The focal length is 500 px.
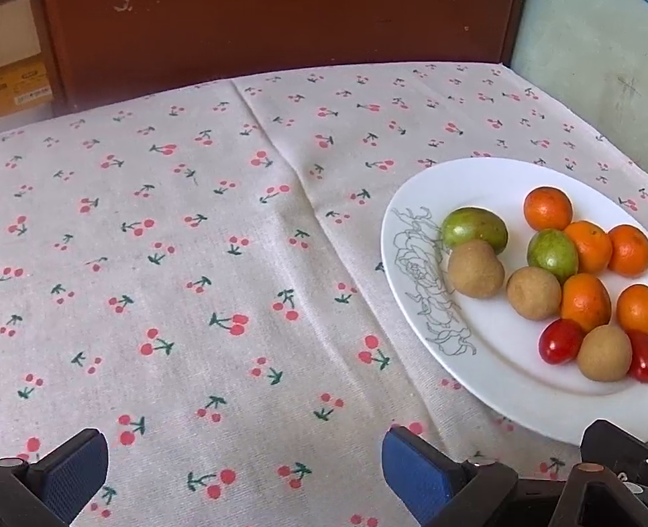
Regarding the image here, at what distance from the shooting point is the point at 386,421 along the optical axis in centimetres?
20.3

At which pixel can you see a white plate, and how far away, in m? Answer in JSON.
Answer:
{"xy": [534, 398], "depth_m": 0.203}

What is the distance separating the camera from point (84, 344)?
0.211m

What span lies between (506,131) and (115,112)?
306mm

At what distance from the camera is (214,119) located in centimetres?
34.5

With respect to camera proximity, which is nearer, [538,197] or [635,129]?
[538,197]

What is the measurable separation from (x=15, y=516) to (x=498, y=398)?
183 millimetres

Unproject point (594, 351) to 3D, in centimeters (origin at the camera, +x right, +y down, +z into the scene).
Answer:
(12.9, 3.7, 20.9)

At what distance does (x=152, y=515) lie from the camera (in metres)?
0.163

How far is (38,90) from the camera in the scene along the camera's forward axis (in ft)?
1.580

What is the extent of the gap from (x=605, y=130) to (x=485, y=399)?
33.7 cm

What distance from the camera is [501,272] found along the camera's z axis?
0.237 metres

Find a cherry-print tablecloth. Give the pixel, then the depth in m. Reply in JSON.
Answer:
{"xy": [125, 280], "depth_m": 0.240}

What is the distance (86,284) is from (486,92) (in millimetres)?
373

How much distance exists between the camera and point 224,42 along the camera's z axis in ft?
1.274

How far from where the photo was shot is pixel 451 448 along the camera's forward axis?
0.638ft

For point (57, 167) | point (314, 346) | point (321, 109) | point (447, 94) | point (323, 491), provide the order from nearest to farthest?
point (323, 491) < point (314, 346) < point (57, 167) < point (321, 109) < point (447, 94)

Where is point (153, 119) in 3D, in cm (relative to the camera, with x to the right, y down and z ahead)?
(-12.1, -10.8, 34.3)

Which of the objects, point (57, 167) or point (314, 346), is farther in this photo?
point (57, 167)
